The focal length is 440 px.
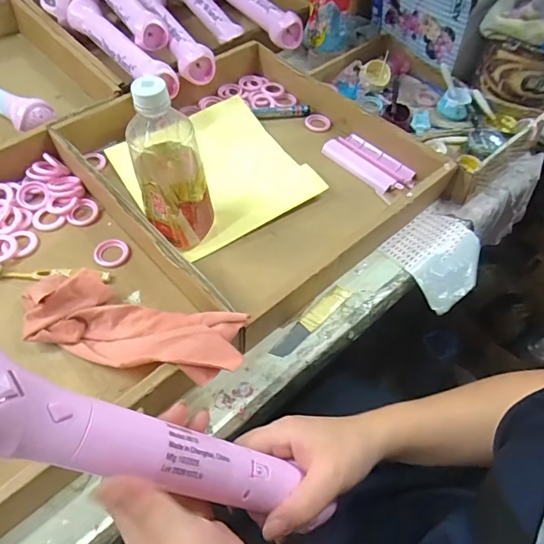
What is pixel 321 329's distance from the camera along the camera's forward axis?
465mm

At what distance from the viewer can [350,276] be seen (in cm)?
50.7

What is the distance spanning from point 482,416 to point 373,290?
0.582 feet

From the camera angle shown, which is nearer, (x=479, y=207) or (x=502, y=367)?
(x=479, y=207)

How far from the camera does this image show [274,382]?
42.9 centimetres

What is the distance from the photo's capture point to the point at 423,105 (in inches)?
27.45

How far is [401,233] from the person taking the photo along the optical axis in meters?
0.546

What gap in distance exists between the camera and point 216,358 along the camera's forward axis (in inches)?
14.59

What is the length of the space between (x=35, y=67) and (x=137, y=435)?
2.265 feet

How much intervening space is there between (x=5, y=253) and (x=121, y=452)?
351 mm

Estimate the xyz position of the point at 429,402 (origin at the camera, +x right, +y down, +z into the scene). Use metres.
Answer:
(0.137, 0.113, 0.382)

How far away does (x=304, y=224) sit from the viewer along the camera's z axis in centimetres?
53.5

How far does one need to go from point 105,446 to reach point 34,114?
501 millimetres

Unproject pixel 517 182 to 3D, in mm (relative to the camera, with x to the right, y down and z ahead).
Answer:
(340, -124, 614)

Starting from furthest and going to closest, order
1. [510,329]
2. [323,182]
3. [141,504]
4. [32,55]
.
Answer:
[510,329]
[32,55]
[323,182]
[141,504]

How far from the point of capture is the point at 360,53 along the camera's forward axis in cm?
70.1

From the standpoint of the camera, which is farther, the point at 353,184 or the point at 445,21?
the point at 445,21

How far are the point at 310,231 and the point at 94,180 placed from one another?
0.842ft

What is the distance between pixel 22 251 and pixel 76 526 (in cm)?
29.6

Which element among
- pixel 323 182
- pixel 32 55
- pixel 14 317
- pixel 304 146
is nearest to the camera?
pixel 14 317

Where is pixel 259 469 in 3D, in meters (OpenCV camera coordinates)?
(-0.008, 0.131, 0.295)

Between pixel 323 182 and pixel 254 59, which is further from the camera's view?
pixel 254 59

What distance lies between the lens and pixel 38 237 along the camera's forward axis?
509 mm
